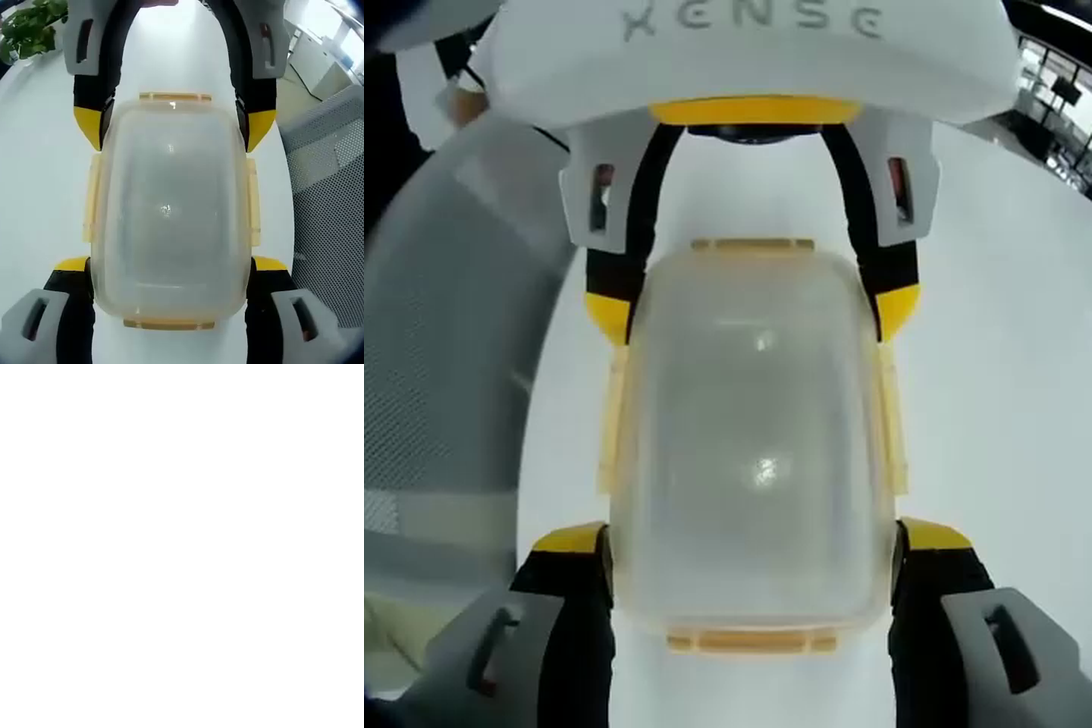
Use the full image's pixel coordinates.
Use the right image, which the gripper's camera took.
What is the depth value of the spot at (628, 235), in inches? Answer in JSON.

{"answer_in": 4.2}

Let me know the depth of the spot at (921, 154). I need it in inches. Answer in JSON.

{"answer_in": 2.7}

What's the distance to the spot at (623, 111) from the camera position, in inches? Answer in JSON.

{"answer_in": 2.6}

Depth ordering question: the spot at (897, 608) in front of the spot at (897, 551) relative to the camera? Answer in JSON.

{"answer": true}

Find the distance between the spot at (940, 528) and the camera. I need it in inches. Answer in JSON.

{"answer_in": 3.1}

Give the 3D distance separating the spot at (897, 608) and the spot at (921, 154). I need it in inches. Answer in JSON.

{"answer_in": 5.2}

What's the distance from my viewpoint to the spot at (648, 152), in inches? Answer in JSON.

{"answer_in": 3.2}

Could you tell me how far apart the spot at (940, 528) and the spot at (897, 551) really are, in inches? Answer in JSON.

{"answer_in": 0.7}

